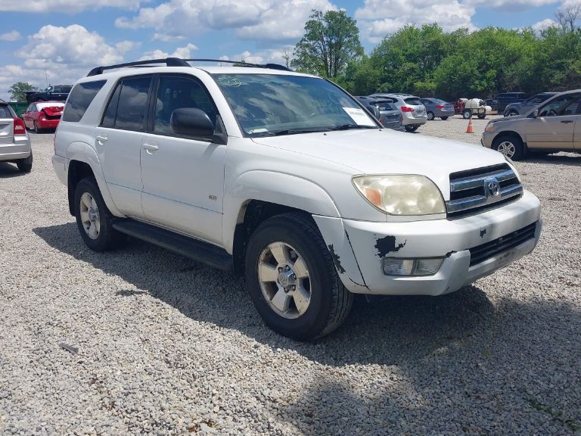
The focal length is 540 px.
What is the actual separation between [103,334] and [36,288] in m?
1.39

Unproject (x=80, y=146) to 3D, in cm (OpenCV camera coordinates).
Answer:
(-220, -75, 569)

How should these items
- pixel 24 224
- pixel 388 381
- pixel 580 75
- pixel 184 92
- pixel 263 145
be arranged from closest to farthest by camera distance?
pixel 388 381, pixel 263 145, pixel 184 92, pixel 24 224, pixel 580 75

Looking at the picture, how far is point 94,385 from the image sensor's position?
3.24 metres

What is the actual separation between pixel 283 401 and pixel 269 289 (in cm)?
95

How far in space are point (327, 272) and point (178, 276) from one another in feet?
7.18

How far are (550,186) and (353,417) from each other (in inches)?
313

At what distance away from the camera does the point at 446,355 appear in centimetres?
355

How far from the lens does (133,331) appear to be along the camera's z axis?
397 centimetres

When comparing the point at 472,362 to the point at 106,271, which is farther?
the point at 106,271

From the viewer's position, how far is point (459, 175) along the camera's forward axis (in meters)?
3.53

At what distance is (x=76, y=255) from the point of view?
19.4 feet

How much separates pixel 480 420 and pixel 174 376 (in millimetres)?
1776

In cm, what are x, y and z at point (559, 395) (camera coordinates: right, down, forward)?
(151, 100, 307)

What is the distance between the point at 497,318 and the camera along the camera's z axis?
13.4ft

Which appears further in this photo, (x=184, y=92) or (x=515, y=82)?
(x=515, y=82)

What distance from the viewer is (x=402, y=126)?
67.0ft

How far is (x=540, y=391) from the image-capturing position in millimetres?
3108

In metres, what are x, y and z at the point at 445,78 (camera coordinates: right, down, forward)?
(15.29, -13.73, 53.87)

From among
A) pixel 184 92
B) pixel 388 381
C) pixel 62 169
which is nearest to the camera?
pixel 388 381

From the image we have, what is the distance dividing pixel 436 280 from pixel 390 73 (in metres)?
68.0

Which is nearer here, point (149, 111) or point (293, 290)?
point (293, 290)

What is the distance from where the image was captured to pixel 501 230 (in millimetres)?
3575
